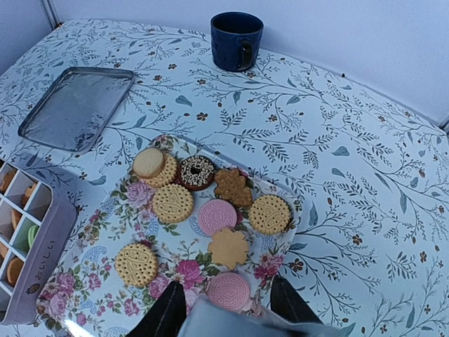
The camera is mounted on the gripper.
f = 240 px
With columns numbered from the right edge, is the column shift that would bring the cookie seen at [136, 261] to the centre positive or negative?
Negative.
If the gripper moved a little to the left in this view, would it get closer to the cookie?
Yes.
